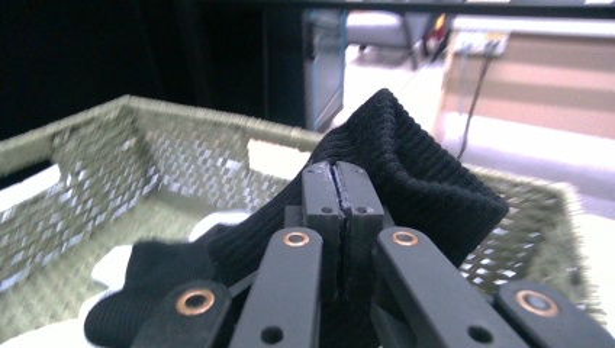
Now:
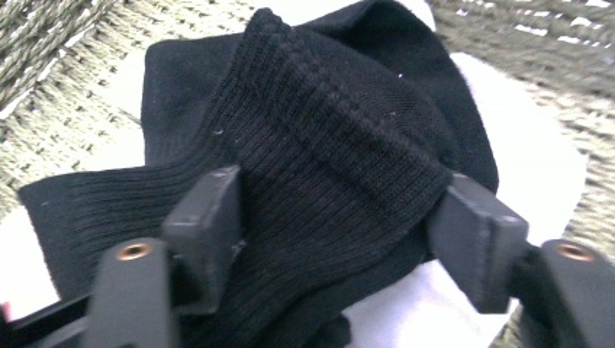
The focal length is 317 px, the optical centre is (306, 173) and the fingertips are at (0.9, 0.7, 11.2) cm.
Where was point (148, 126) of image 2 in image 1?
[130, 275]
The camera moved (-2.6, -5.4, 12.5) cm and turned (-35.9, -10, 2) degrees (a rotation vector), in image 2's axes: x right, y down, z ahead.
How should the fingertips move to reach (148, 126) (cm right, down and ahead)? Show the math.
In image 1: (130, 275)
Lens distortion: too large to triangulate
Depth ≈ 13.7 cm
Right of the camera = (x - centre x) * depth / focal length = (148 - 306) * 13.7 / 317 = -6.8 cm
Down from the camera = (y - centre y) * depth / focal length = (126 - 173) * 13.7 / 317 = -2.0 cm
From the fingertips = (right, down, depth) - fingertips = (-6.8, -2.0, 13.7) - (0.9, 0.7, 11.2) = (-7.7, -2.7, 2.5) cm
Between the fingers? no
